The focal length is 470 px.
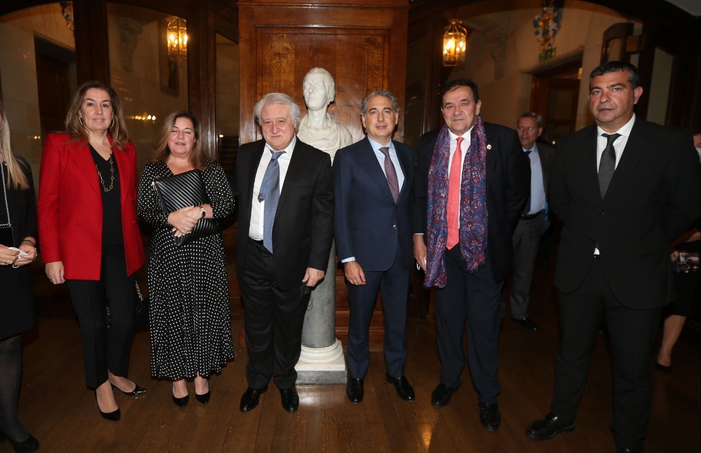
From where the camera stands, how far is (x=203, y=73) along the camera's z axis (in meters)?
4.50

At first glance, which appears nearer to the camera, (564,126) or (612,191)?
(612,191)

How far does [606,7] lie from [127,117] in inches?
215

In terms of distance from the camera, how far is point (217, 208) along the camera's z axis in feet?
9.01

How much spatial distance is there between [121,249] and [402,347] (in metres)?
1.90

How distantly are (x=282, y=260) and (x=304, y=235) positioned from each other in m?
0.20

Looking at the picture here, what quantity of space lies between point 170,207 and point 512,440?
2395mm

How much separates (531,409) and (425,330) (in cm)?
149

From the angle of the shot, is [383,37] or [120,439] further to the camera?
[383,37]

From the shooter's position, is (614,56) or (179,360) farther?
(614,56)

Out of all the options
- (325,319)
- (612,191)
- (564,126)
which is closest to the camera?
(612,191)

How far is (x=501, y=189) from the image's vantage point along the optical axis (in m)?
2.76

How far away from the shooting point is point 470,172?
2.74m

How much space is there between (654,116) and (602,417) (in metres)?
3.58

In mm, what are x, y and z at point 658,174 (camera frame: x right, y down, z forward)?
(1449, -244, 2359)

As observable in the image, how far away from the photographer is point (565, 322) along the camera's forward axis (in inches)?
106

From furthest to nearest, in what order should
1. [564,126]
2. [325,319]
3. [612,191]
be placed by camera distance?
[564,126]
[325,319]
[612,191]

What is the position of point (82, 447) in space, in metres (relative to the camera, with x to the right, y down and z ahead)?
(-1.51, 1.25, 2.48)

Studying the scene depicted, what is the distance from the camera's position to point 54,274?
2.43m

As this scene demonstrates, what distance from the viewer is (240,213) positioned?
2792 millimetres

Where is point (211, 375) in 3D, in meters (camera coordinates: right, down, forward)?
(-1.06, 1.13, 3.43)

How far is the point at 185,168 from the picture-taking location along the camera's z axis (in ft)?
8.96

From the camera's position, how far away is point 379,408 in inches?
120
